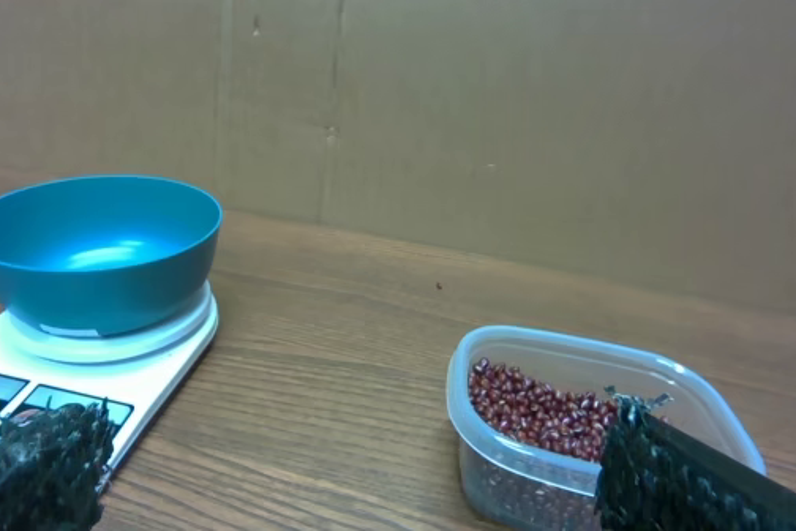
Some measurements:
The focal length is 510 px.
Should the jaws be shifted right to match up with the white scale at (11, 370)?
No.
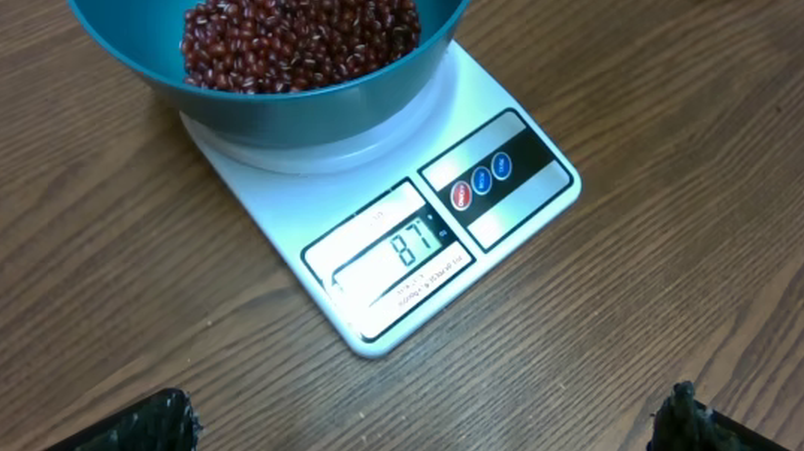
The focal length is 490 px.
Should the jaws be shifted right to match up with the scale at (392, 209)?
No.
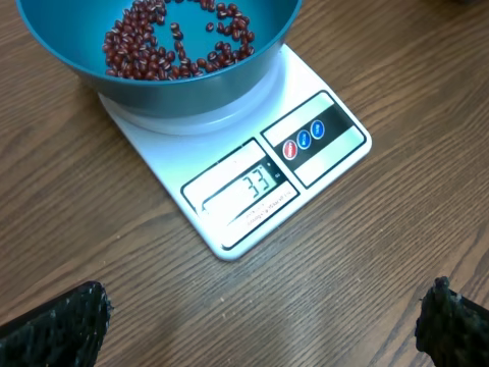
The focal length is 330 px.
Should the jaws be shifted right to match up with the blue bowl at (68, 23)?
No.
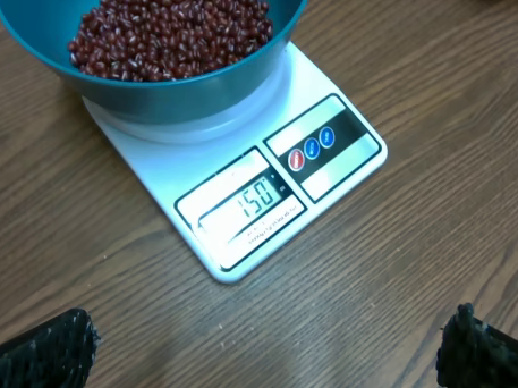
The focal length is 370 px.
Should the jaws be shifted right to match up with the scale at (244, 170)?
No.
